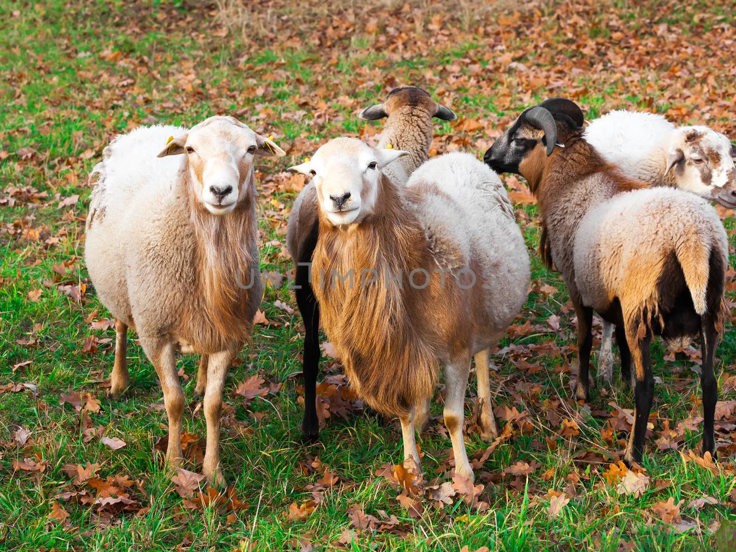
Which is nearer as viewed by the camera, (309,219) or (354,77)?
(309,219)

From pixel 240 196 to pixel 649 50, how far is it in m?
10.2

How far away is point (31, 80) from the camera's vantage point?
464 inches

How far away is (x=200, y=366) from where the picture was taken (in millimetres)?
5258

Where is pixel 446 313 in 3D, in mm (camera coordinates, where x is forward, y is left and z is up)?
(4064, -421, -200)

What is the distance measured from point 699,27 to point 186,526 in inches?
503

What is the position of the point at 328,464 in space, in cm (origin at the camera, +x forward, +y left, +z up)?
(455, 23, -112)

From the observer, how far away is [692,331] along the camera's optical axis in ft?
14.1

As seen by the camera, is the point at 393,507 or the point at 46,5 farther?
the point at 46,5

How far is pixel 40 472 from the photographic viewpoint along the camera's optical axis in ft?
13.9

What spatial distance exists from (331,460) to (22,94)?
8.95 metres

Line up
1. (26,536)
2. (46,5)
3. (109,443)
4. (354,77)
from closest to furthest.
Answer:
(26,536), (109,443), (354,77), (46,5)

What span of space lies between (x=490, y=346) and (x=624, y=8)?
11178mm

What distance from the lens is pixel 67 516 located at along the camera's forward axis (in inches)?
153

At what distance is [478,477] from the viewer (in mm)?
4346

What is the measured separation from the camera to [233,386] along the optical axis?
5.29 m

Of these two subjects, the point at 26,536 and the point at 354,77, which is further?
the point at 354,77

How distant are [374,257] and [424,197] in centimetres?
64

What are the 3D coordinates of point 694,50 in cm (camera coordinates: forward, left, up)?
(1221, -523, 360)

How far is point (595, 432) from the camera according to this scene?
4559 mm

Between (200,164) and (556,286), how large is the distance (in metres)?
3.59

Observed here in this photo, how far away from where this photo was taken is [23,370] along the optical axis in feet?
17.3

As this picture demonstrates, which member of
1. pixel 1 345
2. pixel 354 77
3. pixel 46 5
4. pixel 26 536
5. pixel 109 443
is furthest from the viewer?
pixel 46 5
